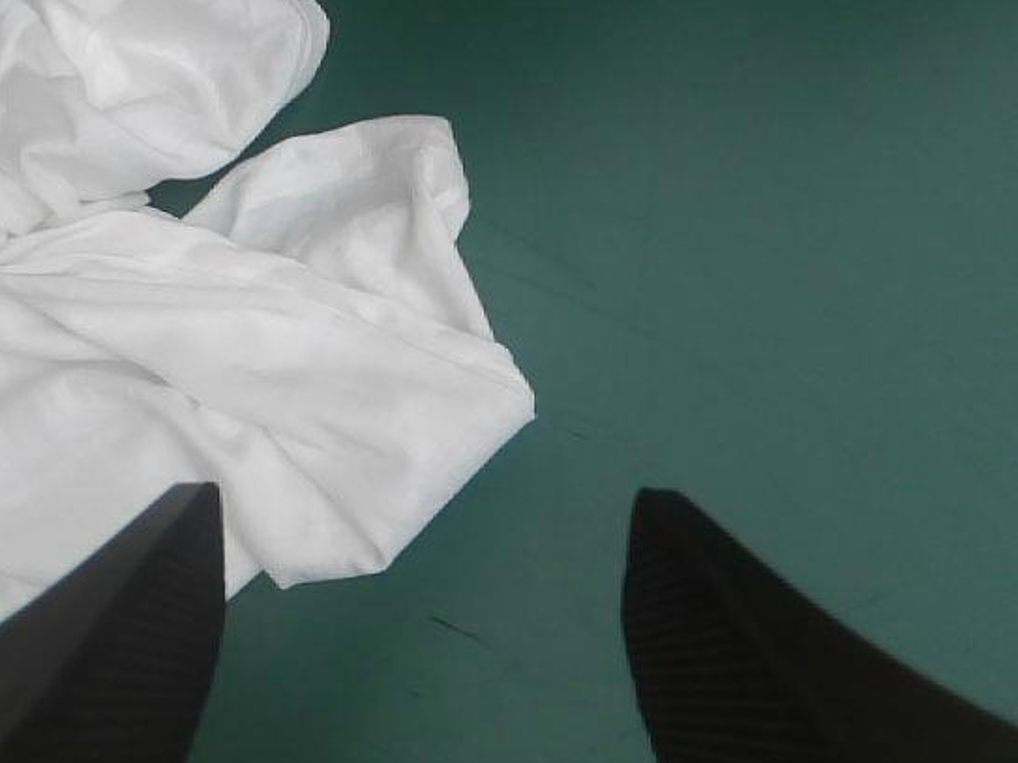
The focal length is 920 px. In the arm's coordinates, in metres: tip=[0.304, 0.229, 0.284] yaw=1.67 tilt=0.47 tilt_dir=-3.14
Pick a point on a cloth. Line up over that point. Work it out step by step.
Cloth: pixel (49, 351)
Going straight down, the gripper lands at: (389, 464)
Error right in the picture: about -0.111 m
Error up in the picture: about 0.034 m
Picture right, in the arm's axes = (cos(yaw), sin(yaw)) = (cos(1.67), sin(1.67)) = (-0.099, 0.995)
Picture up, in the arm's axes = (-sin(yaw), cos(yaw)) = (-0.995, -0.099)
Move = error right * picture right + error up * picture up = -0.111 * (-0.099, 0.995) + 0.034 * (-0.995, -0.099) = (-0.023, -0.114) m
Target = tip + move = (0.304, 0.229) + (-0.023, -0.114) = (0.281, 0.115) m
Length of the move = sqrt((-0.023)^2 + (-0.114)^2) = 0.116 m
Already lined up (within 0.02 m)? 0.116 >= 0.02, so no
